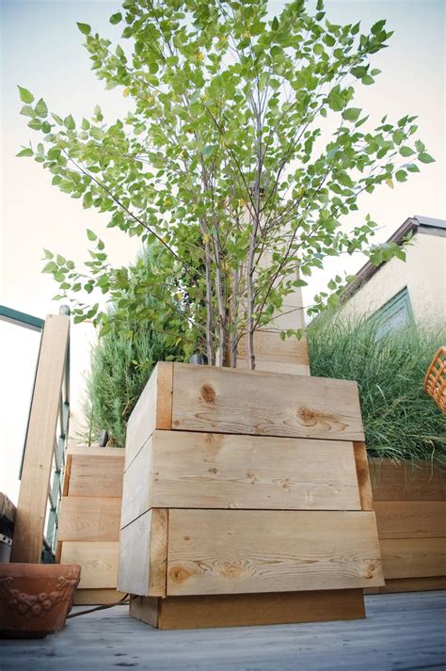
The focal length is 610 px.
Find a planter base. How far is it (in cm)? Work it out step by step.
Position in the image: (248, 608)
Edge pixels: (130, 614), (363, 604)
Size in the image = √((363 − 130)² + (614 − 604)²) = 233 px
Physical size ≈ 53.5 cm
Depth = focal length × physical size ÷ size in the image = 610 × 53.5 ÷ 233 = 140.1 cm
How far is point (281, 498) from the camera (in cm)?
147.3
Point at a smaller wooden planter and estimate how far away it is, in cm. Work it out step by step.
Position in the image: (246, 501)
Edge pixels: (194, 367), (294, 621)
Size in the image = √((294 − 194)² + (621 − 367)²) = 273 px
Physical size ≈ 65.3 cm
Depth = focal length × physical size ÷ size in the image = 610 × 65.3 ÷ 273 = 145.9 cm
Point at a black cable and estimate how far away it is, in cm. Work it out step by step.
Position in the image: (99, 607)
Edge pixels: (67, 617), (129, 596)
Size in the image = √((129 − 67)² + (617 − 596)²) = 65 px
Physical size ≈ 19.6 cm
Depth = focal length × physical size ÷ size in the image = 610 × 19.6 ÷ 65 = 183.9 cm
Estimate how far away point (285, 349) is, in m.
2.27
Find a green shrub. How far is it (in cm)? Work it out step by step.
Position in the image: (127, 356)
Edge pixels: (97, 437), (161, 250)
Size in the image = √((161 − 97)² + (437 − 250)²) = 198 px
Physical size ≈ 86.1 cm
Depth = focal length × physical size ÷ size in the image = 610 × 86.1 ÷ 198 = 265.3 cm
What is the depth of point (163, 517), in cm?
137.4
